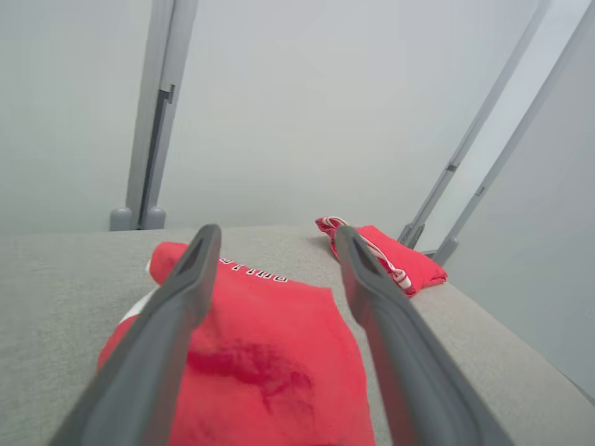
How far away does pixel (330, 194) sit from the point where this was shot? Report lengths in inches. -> 36.5 in.
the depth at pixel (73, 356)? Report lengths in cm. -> About 20.6 cm from the camera.
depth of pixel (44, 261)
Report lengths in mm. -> I'd say 276 mm.
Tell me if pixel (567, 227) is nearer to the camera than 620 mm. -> no
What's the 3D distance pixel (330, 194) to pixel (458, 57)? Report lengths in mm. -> Close to 567 mm.
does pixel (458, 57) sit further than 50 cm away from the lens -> yes
